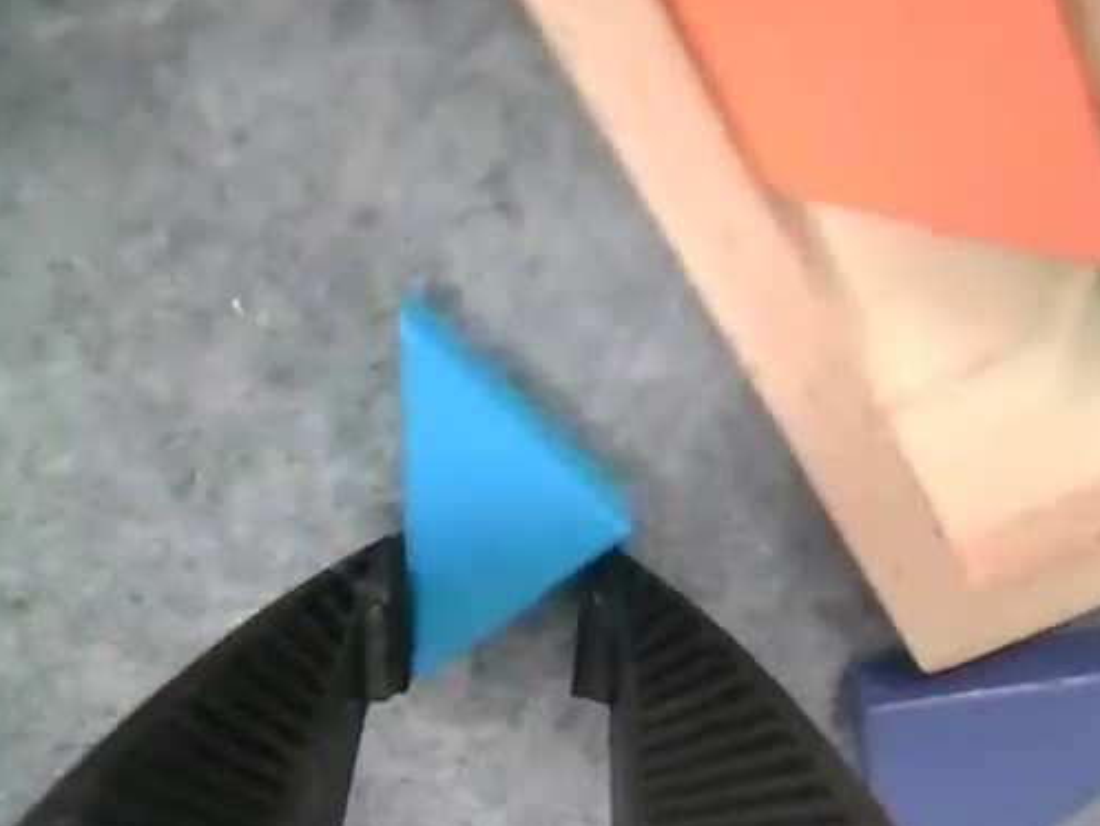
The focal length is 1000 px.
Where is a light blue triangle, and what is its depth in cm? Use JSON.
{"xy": [494, 492], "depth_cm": 10.5}
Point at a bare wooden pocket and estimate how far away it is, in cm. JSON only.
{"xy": [1003, 417], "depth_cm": 10.4}
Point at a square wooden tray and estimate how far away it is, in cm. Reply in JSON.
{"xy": [786, 362], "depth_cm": 9.7}
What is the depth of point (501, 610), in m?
0.112
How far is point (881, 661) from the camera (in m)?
0.126
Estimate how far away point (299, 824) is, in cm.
8.7
